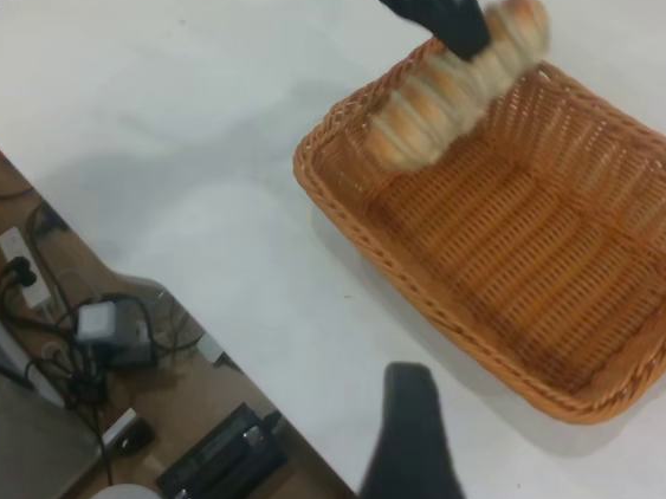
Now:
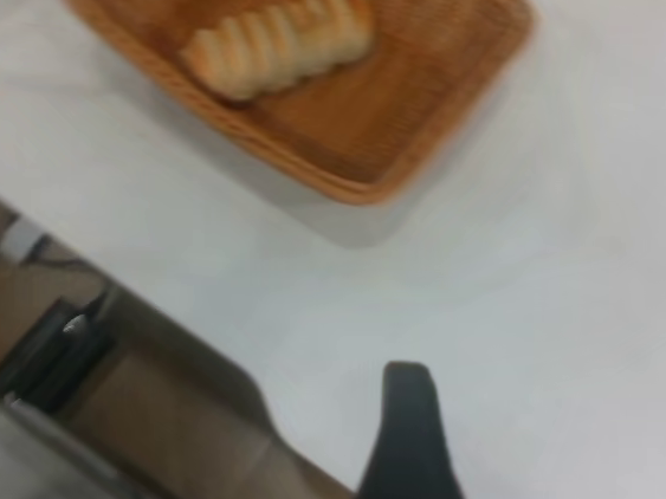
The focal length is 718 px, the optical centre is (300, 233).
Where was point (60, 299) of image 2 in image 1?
[244, 404]
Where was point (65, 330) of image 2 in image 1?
[244, 437]
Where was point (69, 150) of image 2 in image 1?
[277, 303]
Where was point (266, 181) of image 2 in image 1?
[464, 361]
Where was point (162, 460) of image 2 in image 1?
out of view
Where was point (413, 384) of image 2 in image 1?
on the gripper
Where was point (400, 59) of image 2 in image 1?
[622, 252]
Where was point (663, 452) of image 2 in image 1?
out of view
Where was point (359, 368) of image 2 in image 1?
out of view
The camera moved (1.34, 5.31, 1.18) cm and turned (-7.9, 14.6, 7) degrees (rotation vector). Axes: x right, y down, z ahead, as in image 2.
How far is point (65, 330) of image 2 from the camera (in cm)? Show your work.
Match in image 1: (244, 437)
Lens distortion: small
Without the rotation = (244, 437) rotated by (7.9, -14.6, -7) degrees = (77, 357)
Parallax in y = 357 - 330 = 27 px
Pixels from centre = 357 - 233 = 124 px
Depth = (focal length × move down - pixels from centre × move ahead) / parallax = (718 × 5.31 - 124 × 1.18) / 27 = (3812.58 - 146.32) / 27 = 3666.26 / 27 = 135.8 cm
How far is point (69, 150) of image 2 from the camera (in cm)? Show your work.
Match in image 1: (277, 303)
Lens distortion: small
Without the rotation = (277, 303) rotated by (7.9, -14.6, -7) degrees = (92, 218)
Parallax in y = 218 - 150 = 68 px
Pixels from centre = 218 - 233 = -15 px
Depth = (focal length × move down - pixels from centre × move ahead) / parallax = (718 × 5.31 - (-15) × 1.18) / 68 = (3812.58 - (-17.7)) / 68 = 3830.28 / 68 = 56.3 cm
